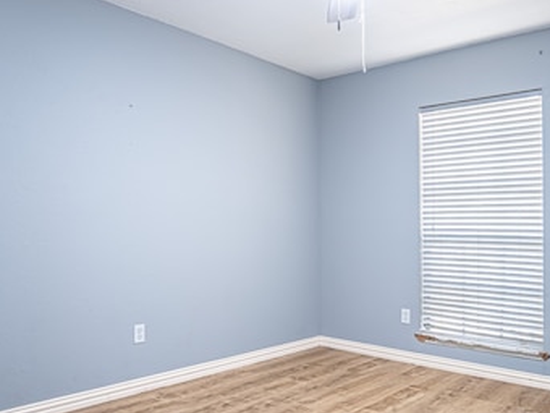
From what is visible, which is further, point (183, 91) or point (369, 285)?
point (369, 285)

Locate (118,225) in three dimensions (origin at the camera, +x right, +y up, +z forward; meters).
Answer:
(-1.05, -0.13, 3.49)

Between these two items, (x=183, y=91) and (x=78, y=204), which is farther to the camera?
(x=183, y=91)

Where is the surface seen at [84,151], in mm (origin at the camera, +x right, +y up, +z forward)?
(-1218, 354, 3351)

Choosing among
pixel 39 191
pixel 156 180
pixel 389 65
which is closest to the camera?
pixel 39 191

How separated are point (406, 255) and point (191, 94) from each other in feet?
7.43

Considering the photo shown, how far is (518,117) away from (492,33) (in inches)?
26.3

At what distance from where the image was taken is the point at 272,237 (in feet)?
15.0

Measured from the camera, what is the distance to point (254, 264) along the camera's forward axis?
4.39m

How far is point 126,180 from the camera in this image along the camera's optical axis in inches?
140

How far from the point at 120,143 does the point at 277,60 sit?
67.8 inches

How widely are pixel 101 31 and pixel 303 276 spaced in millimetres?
2710

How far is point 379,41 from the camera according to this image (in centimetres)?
394

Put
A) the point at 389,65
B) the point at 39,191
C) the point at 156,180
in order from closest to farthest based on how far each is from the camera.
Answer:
the point at 39,191
the point at 156,180
the point at 389,65

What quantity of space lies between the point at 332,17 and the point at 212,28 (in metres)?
1.29

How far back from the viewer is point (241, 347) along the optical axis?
4223 millimetres

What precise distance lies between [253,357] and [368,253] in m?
1.40

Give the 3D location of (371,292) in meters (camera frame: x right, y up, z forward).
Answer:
(0.90, -0.80, 4.60)

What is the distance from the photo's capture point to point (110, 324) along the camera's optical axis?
3.42 m

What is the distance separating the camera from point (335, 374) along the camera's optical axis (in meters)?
3.93

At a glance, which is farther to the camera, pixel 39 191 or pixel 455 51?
pixel 455 51

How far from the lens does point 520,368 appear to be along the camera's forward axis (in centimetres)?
362

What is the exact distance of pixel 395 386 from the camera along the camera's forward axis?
362 centimetres
